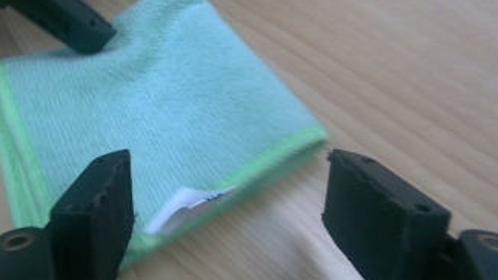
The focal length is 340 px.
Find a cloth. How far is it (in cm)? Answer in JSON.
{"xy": [177, 97], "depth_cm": 16.1}
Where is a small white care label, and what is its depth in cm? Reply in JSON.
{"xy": [191, 202], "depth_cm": 11.8}
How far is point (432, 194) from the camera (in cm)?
13.4
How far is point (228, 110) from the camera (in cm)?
14.8
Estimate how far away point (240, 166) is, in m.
0.136
